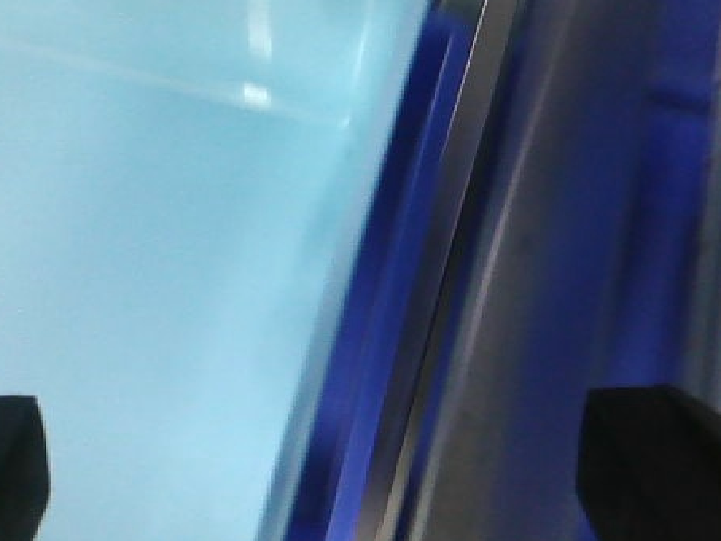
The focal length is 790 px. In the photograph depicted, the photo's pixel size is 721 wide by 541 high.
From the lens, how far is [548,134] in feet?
0.816

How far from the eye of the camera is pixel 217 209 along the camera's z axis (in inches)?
9.47

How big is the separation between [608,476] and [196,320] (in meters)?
0.154

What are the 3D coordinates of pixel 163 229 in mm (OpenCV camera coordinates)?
(-61, -12, 239)

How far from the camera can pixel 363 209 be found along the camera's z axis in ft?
0.567

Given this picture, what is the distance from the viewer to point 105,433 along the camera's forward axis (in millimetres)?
230

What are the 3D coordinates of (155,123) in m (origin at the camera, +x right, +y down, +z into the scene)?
(-0.065, -0.047, 0.244)

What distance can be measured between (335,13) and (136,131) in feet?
0.240

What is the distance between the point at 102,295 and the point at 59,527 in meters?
0.067

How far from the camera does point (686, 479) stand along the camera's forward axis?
0.092 metres

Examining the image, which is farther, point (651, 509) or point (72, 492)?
point (72, 492)

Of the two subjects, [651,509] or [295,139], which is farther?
[295,139]

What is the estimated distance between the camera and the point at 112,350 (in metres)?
0.233

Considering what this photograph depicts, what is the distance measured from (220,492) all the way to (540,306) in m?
0.107

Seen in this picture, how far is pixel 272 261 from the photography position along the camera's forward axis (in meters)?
0.240

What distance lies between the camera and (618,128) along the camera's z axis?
24.6 centimetres

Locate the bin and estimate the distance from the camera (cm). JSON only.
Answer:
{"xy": [40, 191], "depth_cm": 24.0}
